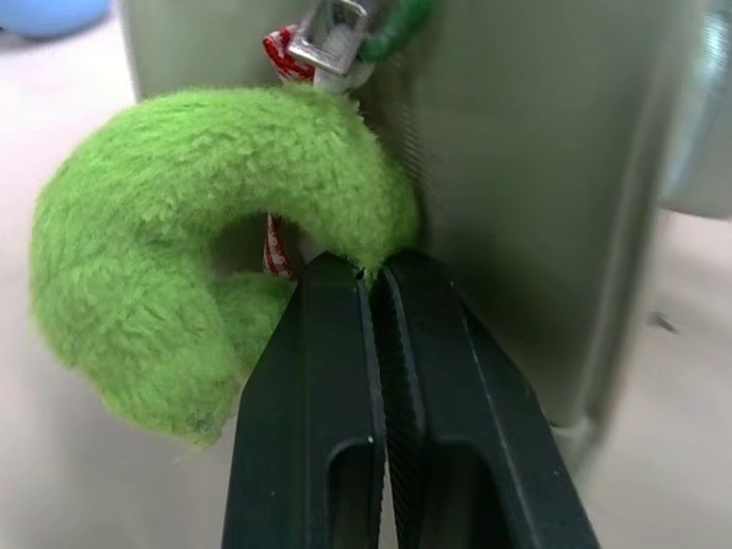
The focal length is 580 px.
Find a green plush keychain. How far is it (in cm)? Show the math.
Position in the image: (167, 335)
Edges: (73, 367), (344, 97)
Apparent size = √((344 − 73)² + (367 − 97)²) = 383 px
Real size ≈ 5.5 cm
Depth = focal length × real size / apparent size = 580 × 5.5 / 383 = 8.3 cm
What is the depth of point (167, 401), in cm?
8.0
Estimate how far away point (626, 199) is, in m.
0.067
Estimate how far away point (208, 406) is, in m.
0.082
